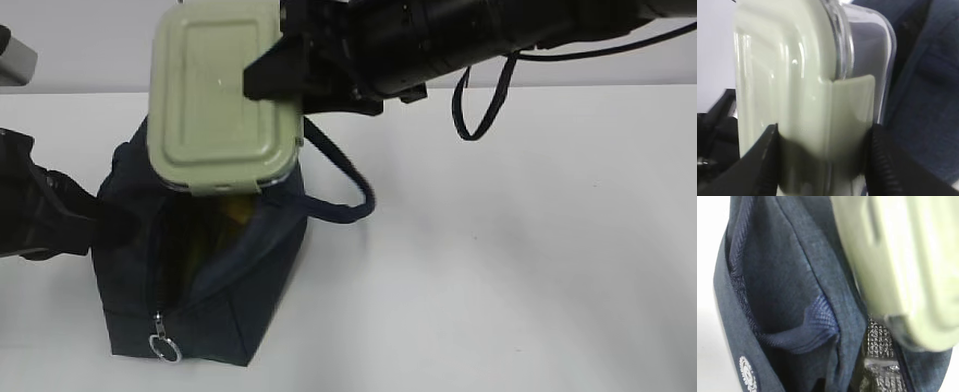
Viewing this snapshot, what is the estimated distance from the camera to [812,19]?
3.60 inches

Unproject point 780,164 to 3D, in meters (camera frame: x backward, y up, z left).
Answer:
(-0.104, -0.027, 0.019)

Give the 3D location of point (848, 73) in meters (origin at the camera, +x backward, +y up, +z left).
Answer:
(-0.096, 0.009, -0.008)

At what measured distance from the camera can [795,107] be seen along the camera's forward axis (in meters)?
0.100

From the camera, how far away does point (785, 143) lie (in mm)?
103

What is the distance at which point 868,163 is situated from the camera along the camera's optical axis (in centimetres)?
10.4

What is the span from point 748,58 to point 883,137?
86 millimetres

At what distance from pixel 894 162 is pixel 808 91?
0.039 metres

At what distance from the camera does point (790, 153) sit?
107 mm

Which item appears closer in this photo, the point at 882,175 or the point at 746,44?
the point at 882,175

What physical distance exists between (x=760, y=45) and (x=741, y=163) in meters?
0.063

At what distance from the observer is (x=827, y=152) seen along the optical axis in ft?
0.323

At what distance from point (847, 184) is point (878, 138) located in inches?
1.00

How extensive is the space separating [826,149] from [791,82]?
3.0 centimetres

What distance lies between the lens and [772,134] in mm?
101

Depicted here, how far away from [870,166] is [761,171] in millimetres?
44

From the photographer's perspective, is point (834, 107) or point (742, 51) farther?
point (742, 51)

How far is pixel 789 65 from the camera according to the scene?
0.097 meters

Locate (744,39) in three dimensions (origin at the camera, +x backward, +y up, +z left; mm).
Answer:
(-139, 33, 47)

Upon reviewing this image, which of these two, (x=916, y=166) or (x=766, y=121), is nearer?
(x=916, y=166)

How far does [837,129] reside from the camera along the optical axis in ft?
0.318
